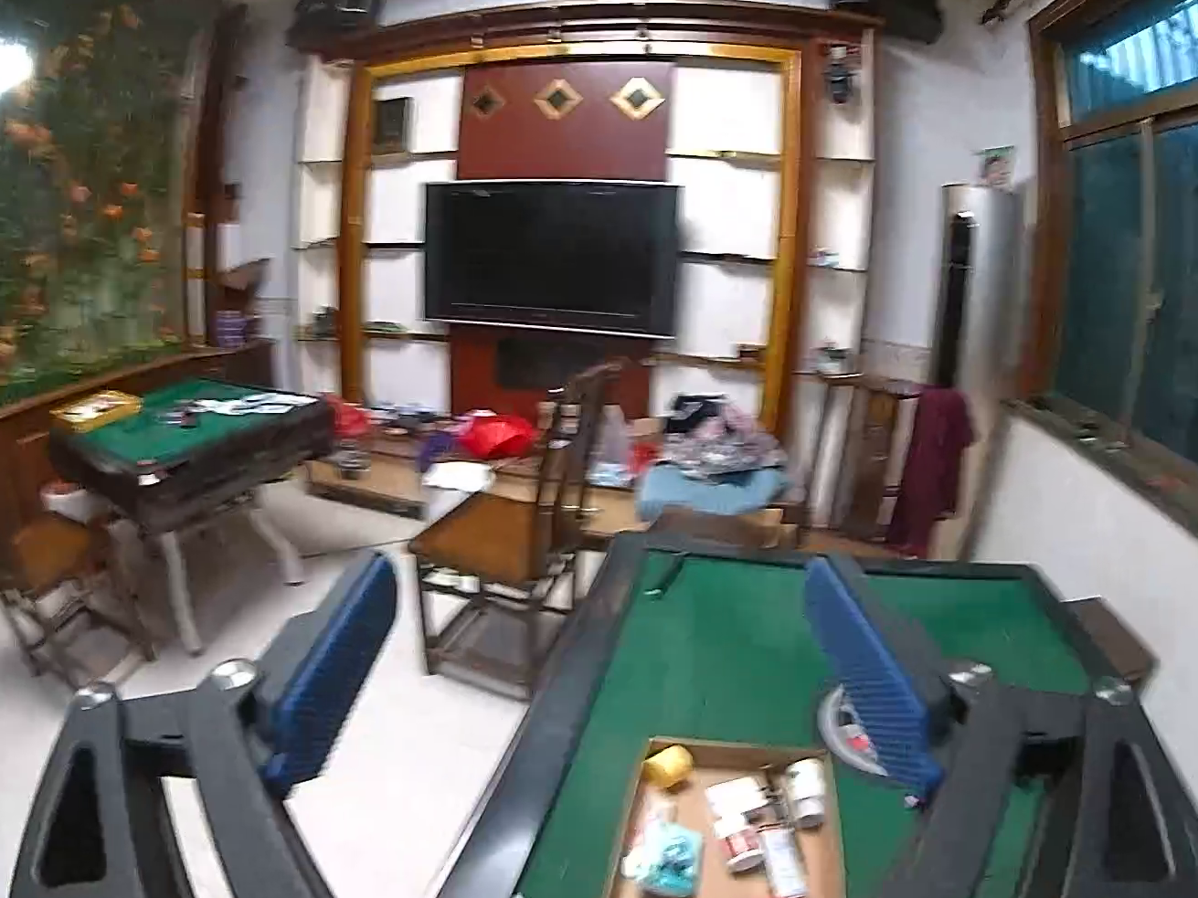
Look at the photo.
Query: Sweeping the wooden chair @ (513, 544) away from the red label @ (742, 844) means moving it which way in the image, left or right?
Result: left
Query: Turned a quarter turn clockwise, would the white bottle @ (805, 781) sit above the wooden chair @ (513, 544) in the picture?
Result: no
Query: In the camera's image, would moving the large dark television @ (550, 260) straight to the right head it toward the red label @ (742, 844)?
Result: yes
